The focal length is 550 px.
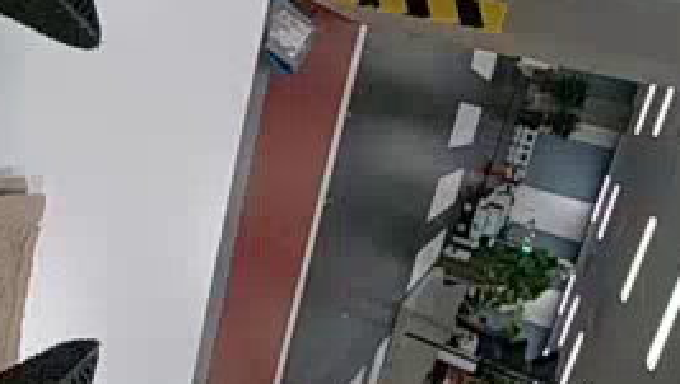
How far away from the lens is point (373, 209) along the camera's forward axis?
4.218 metres

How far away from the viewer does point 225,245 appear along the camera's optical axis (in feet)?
7.327

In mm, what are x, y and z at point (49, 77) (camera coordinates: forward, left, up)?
(301, 162, 64)

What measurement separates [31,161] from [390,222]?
4.616 m

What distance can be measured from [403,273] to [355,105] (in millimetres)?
3436

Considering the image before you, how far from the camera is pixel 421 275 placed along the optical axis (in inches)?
292.95

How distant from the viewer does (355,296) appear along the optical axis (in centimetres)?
450.6

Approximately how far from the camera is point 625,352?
22.810ft

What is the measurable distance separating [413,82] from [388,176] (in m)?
0.747

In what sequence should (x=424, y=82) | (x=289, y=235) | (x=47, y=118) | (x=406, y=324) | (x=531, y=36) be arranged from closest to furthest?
(x=47, y=118) < (x=531, y=36) < (x=289, y=235) < (x=424, y=82) < (x=406, y=324)

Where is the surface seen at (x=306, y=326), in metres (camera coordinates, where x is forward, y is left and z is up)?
(3.573, 0.217, -0.875)

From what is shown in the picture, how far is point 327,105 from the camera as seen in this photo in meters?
2.801

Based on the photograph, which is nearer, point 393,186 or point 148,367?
point 148,367

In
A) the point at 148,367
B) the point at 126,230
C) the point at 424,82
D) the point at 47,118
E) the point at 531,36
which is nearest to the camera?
the point at 47,118

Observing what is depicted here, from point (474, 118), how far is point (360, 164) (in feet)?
14.916

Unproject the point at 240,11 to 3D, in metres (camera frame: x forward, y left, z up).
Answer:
(0.441, 0.080, 0.146)

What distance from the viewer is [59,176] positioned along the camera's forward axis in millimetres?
328

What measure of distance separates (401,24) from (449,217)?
613.1 centimetres

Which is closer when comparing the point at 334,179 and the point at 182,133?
the point at 182,133

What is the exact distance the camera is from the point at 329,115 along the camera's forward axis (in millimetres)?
2863

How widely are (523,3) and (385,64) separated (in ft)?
5.671

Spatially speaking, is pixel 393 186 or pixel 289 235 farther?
pixel 393 186

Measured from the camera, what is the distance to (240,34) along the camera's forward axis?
451 mm
